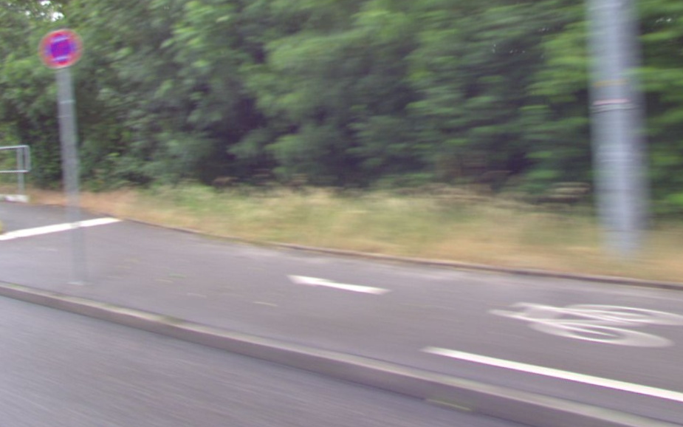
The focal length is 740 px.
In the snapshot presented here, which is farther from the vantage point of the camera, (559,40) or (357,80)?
(357,80)

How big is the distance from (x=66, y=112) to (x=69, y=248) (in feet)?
27.2

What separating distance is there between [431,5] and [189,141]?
6131 millimetres

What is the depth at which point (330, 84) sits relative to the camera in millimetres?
12596

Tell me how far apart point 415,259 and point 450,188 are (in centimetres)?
219

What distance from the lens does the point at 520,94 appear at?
9.53 metres

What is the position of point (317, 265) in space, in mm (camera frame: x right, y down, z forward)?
(-288, 586, 8737)

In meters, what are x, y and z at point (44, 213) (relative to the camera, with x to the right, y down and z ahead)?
(-7.09, -0.02, 17.69)

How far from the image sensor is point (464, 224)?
354 inches

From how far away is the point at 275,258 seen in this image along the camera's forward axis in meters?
9.31

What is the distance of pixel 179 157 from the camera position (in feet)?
51.4

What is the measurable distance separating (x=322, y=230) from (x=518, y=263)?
3.28m

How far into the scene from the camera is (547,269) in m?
7.50

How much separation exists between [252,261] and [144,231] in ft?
14.0

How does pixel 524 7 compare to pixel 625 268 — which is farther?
pixel 524 7

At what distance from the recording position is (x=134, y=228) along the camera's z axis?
1319 centimetres

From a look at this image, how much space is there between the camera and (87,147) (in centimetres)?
1923

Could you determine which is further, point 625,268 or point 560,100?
point 560,100

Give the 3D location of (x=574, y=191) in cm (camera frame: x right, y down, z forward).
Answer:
(289, -27, 912)

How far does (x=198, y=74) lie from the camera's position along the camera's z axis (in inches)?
581

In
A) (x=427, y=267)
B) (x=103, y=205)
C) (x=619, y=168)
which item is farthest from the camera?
(x=103, y=205)

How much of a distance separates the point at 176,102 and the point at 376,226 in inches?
273

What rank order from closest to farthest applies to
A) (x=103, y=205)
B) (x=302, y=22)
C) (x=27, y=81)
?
1. (x=302, y=22)
2. (x=103, y=205)
3. (x=27, y=81)
